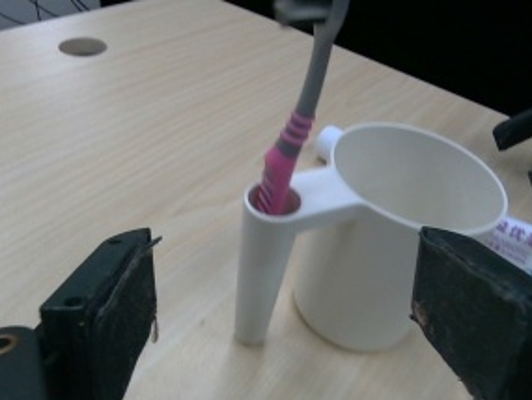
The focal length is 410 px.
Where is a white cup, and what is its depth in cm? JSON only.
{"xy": [400, 182], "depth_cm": 21.5}
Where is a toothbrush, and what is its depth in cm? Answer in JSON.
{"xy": [279, 163], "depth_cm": 13.7}
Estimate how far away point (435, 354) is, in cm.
22.4
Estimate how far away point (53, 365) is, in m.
0.065
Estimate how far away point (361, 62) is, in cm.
50.4
